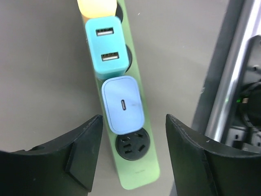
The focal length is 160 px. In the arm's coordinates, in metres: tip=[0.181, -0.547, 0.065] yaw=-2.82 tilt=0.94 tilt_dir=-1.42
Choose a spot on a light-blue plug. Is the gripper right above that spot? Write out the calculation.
Light-blue plug: pixel (121, 104)
Where the gripper would land: (133, 118)
Offset right in the image: about -0.015 m
Offset up in the image: about 0.013 m
Image right, in the arm's axes = (cos(yaw), sin(yaw)) = (cos(-2.82), sin(-2.82)) = (-0.949, -0.316)
Image up, in the arm's axes = (-sin(yaw), cos(yaw)) = (0.316, -0.949)
Move = offset right * image right + offset up * image up = -0.015 * (-0.949, -0.316) + 0.013 * (0.316, -0.949) = (0.018, -0.008) m
Target = tip + move = (0.181, -0.547) + (0.018, -0.008) = (0.199, -0.555) m
Distance to move = sqrt(0.018^2 + (-0.008)^2) = 0.01970 m
Lined up (within 0.02 m)? 0.01970 < 0.02, so yes
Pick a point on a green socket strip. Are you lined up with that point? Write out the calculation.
Green socket strip: pixel (138, 173)
Where the gripper would land: (133, 118)
Offset right in the image: about 0.010 m
Offset up in the image: about -0.061 m
Image right, in the arm's axes = (cos(yaw), sin(yaw)) = (cos(-2.82), sin(-2.82)) = (-0.949, -0.316)
Image up, in the arm's axes = (-sin(yaw), cos(yaw)) = (0.316, -0.949)
Move = offset right * image right + offset up * image up = 0.010 * (-0.949, -0.316) + (-0.061) * (0.316, -0.949) = (-0.029, 0.055) m
Target = tip + move = (0.181, -0.547) + (-0.029, 0.055) = (0.152, -0.492) m
Distance to move = sqrt((-0.029)^2 + 0.055^2) = 0.062 m
Lined up (within 0.02 m)? 0.062 >= 0.02, so no
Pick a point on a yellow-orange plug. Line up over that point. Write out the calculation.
Yellow-orange plug: pixel (97, 6)
Where the gripper would land: (133, 118)
Offset right in the image: about -0.033 m
Offset up in the image: about 0.083 m
Image right, in the arm's axes = (cos(yaw), sin(yaw)) = (cos(-2.82), sin(-2.82)) = (-0.949, -0.316)
Image up, in the arm's axes = (-sin(yaw), cos(yaw)) = (0.316, -0.949)
Move = offset right * image right + offset up * image up = -0.033 * (-0.949, -0.316) + 0.083 * (0.316, -0.949) = (0.058, -0.068) m
Target = tip + move = (0.181, -0.547) + (0.058, -0.068) = (0.239, -0.615) m
Distance to move = sqrt(0.058^2 + (-0.068)^2) = 0.089 m
Lined up to begin with (within 0.02 m)? 0.089 >= 0.02, so no
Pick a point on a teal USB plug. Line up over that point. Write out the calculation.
Teal USB plug: pixel (107, 49)
Where the gripper would land: (133, 118)
Offset right in the image: about -0.026 m
Offset up in the image: about 0.052 m
Image right, in the arm's axes = (cos(yaw), sin(yaw)) = (cos(-2.82), sin(-2.82)) = (-0.949, -0.316)
Image up, in the arm's axes = (-sin(yaw), cos(yaw)) = (0.316, -0.949)
Move = offset right * image right + offset up * image up = -0.026 * (-0.949, -0.316) + 0.052 * (0.316, -0.949) = (0.041, -0.041) m
Target = tip + move = (0.181, -0.547) + (0.041, -0.041) = (0.222, -0.588) m
Distance to move = sqrt(0.041^2 + (-0.041)^2) = 0.058 m
Lined up to begin with (within 0.02 m)? 0.058 >= 0.02, so no
